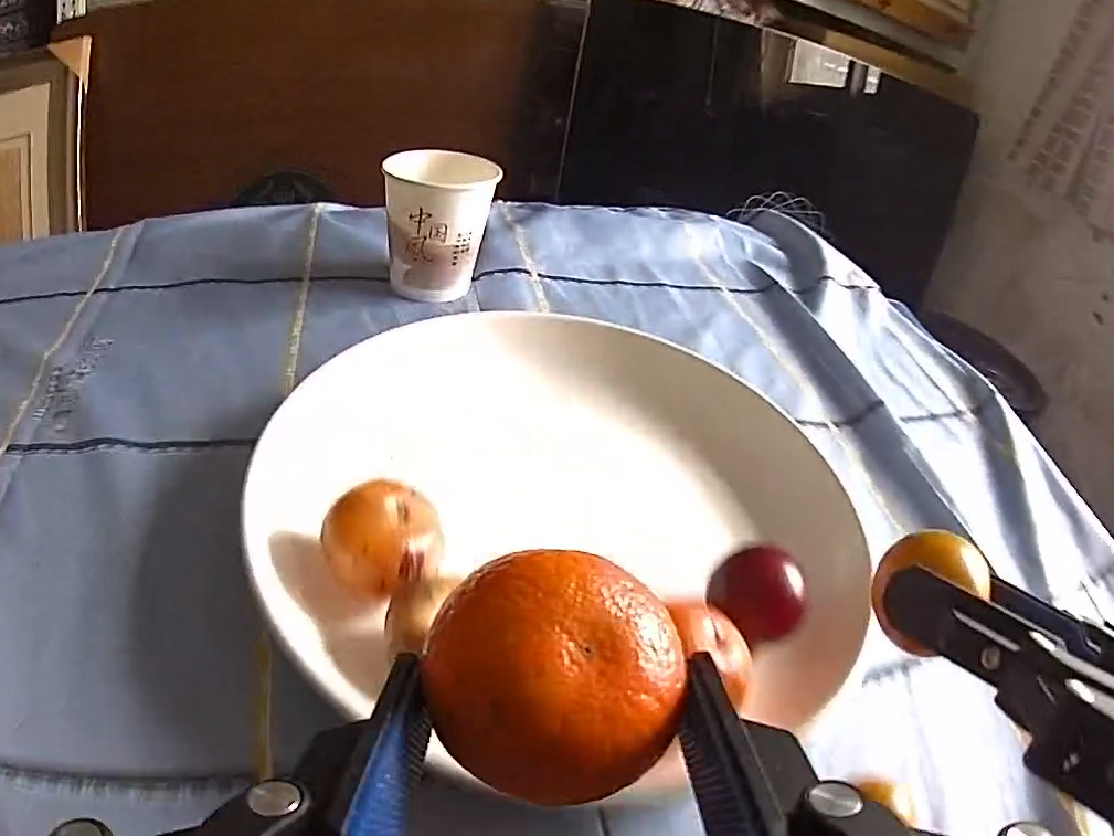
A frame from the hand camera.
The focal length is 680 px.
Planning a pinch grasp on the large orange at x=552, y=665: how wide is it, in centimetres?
~4.4 cm.
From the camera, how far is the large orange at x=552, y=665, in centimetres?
~10.6 cm.
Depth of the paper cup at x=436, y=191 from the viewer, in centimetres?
~35.4 cm.
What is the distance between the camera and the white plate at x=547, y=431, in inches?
~13.1 in.
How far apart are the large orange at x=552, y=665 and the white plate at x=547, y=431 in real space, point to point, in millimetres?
~235 mm.
